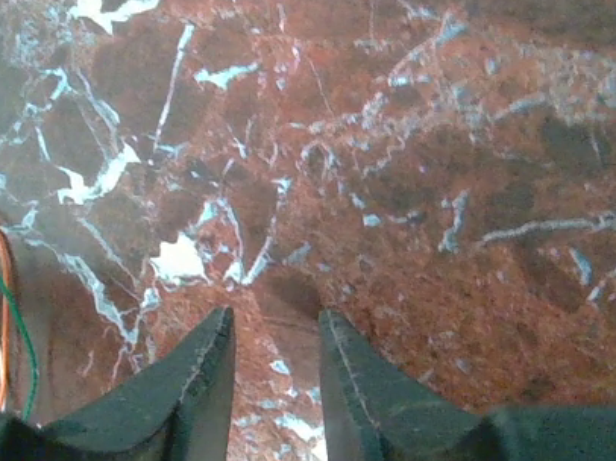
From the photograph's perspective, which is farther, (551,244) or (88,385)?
(88,385)

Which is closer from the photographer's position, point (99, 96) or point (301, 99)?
point (301, 99)

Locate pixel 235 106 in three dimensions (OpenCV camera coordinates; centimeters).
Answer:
(-2.0, -3.4, 16.5)

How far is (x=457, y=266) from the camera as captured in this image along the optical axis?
0.136 meters

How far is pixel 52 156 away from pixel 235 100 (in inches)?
3.26

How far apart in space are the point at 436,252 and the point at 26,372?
0.171 metres

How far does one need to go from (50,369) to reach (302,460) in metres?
0.110

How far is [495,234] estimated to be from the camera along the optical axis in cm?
13.1

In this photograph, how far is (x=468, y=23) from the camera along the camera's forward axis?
5.19 inches

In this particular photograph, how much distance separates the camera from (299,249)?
0.157 m

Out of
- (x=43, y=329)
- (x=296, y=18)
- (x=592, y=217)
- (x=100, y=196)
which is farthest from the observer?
(x=43, y=329)

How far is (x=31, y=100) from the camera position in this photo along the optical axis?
0.691 feet

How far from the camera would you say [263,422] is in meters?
0.167

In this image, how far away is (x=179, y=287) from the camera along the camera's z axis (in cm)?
18.0

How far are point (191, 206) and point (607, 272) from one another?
0.110 metres

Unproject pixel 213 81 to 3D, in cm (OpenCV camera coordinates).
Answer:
(-2.7, -4.2, 16.8)

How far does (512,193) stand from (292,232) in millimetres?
56

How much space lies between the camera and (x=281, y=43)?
156 millimetres

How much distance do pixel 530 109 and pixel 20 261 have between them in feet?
0.610

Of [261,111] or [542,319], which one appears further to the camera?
[261,111]

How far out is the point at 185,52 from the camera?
6.79 inches

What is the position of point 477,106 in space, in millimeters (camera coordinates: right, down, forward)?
(37, -27, 132)

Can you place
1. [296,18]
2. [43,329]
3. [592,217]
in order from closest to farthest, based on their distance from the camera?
[592,217]
[296,18]
[43,329]
